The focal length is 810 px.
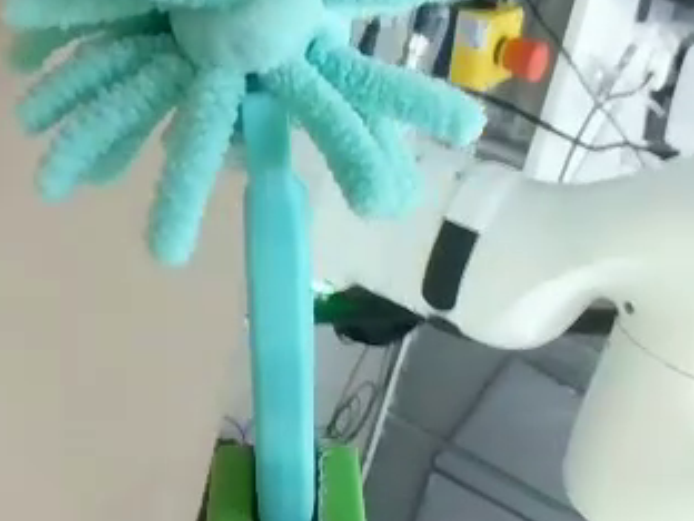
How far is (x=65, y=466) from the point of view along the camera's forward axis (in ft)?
1.09

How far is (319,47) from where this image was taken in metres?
0.12

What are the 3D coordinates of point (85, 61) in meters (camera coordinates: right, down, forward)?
(-0.040, -0.031, 0.117)

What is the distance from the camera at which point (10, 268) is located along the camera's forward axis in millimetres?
263

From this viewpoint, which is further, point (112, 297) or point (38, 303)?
point (112, 297)

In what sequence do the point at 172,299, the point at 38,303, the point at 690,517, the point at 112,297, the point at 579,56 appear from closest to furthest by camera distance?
1. the point at 38,303
2. the point at 112,297
3. the point at 172,299
4. the point at 690,517
5. the point at 579,56

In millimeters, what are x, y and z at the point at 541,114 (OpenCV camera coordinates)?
(204, -152, 820)

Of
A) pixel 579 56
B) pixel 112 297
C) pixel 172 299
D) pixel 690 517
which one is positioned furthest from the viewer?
pixel 579 56

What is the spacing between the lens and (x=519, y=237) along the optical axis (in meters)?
0.46

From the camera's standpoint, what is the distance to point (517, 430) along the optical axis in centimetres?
351.8

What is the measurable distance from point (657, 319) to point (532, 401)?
10.499 feet

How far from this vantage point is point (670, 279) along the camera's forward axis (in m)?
0.42

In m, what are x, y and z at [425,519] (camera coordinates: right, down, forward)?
(0.396, 1.247, 3.757)

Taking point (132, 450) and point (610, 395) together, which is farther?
point (610, 395)

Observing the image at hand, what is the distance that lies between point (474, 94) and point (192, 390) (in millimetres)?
504

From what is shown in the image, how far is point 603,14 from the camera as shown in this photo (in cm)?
82.7

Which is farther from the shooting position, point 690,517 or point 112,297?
point 690,517

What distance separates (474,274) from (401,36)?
9.27 inches

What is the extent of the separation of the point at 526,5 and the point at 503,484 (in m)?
3.08

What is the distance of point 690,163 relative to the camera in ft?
1.40

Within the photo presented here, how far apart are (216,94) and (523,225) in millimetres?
373

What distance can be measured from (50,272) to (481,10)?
57.2 cm

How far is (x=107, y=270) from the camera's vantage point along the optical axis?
0.31 m
